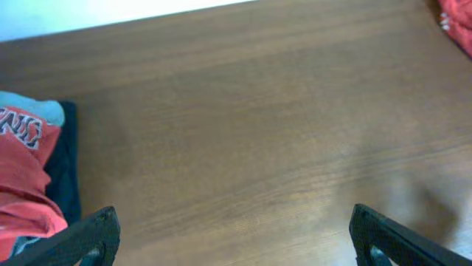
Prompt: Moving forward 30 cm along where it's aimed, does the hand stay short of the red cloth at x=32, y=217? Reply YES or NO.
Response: NO

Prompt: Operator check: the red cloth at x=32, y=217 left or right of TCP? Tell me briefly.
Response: Hmm, left.

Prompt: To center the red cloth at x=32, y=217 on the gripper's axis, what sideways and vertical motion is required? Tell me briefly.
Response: Go 22.3 cm to the left and 12.4 cm down.

